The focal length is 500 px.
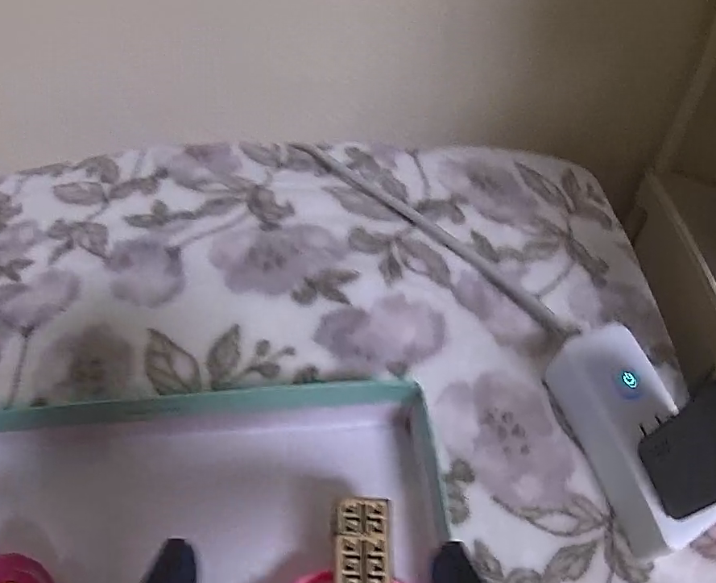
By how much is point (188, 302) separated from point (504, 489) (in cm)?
19.1

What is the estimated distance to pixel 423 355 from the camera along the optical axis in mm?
252

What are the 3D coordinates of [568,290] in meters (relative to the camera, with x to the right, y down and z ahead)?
(0.132, -0.006, 0.296)

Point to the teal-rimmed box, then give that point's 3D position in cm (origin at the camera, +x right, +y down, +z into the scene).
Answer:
[180,403], at (-7.5, 4.6, 19.6)

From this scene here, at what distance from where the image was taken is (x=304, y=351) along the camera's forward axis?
24.9 centimetres

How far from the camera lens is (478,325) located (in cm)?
26.8

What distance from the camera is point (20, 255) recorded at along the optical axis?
0.944ft

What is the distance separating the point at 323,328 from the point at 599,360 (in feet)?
0.47

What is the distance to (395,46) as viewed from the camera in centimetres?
34.8

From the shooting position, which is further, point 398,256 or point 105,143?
point 105,143

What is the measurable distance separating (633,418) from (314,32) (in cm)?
32.3

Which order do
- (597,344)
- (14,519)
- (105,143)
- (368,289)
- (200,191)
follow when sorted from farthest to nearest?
(105,143), (200,191), (368,289), (597,344), (14,519)

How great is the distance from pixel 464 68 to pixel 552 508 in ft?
1.05

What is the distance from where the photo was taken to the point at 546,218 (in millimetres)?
340

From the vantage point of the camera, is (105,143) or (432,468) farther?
(105,143)

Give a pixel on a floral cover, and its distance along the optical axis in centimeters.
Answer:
(219, 270), 28.1 centimeters

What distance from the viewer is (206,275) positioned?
0.913 ft

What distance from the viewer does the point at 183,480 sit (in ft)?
0.64

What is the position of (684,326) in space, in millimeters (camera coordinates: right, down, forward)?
(265, 11, 340)
